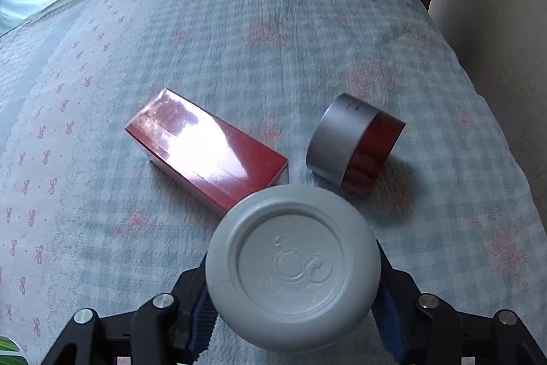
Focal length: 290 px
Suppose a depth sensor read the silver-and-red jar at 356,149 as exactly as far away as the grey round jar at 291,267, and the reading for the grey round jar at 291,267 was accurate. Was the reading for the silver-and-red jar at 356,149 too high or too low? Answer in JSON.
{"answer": "too low"}
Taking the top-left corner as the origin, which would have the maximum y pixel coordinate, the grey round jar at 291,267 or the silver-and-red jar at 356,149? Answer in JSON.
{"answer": "the grey round jar"}
